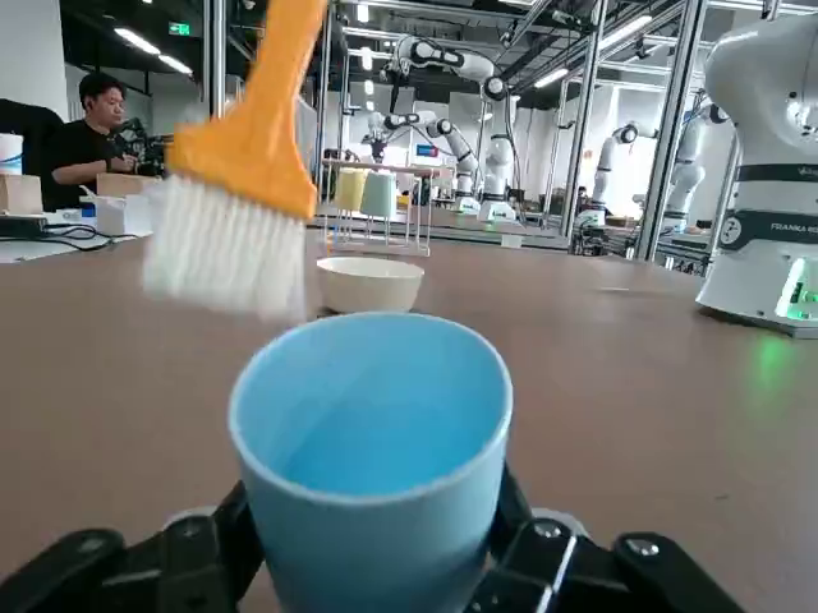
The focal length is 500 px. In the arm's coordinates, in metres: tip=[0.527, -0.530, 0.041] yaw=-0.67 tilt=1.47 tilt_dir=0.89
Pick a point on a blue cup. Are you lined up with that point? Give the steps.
Blue cup: at (373, 454)
Going straight down, the gripper lands at: (385, 474)
Gap right in the image ~ -0.003 m
Gap up in the image ~ -0.004 m
Image right, in the arm's axes = (cos(yaw), sin(yaw)) = (cos(-0.67), sin(-0.67)) = (0.784, -0.621)
Image up, in the arm's axes = (-sin(yaw), cos(yaw)) = (0.621, 0.784)
Move = gap right * image right + gap up * image up = -0.003 * (0.784, -0.621) + (-0.004) * (0.621, 0.784) = (-0.005, -0.001) m
New position = tip + move = (0.527, -0.530) + (-0.005, -0.001) = (0.522, -0.531) m
Length of the move = sqrt((-0.005)**2 + (-0.001)**2) = 0.005 m
Lined up (within 0.02 m)? 0.005 < 0.02, so yes
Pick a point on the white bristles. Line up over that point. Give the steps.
White bristles: at (225, 249)
Going straight down, the gripper lands at: (385, 474)
Gap right in the image ~ -0.066 m
Gap up in the image ~ 0.042 m
Image right, in the arm's axes = (cos(yaw), sin(yaw)) = (cos(-0.67), sin(-0.67)) = (0.784, -0.621)
Image up, in the arm's axes = (-sin(yaw), cos(yaw)) = (0.621, 0.784)
Move = gap right * image right + gap up * image up = -0.066 * (0.784, -0.621) + 0.042 * (0.621, 0.784) = (-0.026, 0.074) m
New position = tip + move = (0.527, -0.530) + (-0.026, 0.074) = (0.501, -0.456) m
Length of the move = sqrt((-0.026)**2 + 0.074**2) = 0.078 m
Already lined up (within 0.02 m)? 0.078 >= 0.02, so no
